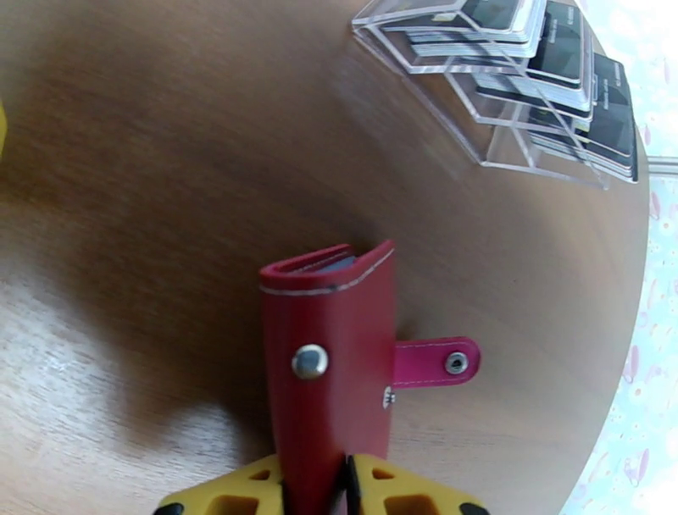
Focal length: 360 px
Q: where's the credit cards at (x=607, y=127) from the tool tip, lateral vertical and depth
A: 125 mm to the right, 95 mm up, 76 mm forward
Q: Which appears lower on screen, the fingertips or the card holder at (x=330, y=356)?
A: the fingertips
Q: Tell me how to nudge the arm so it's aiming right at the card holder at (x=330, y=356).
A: 3 mm to the left, 40 mm up
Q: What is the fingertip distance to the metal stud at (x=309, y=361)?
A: 42 mm
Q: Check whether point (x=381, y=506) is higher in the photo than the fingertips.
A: no
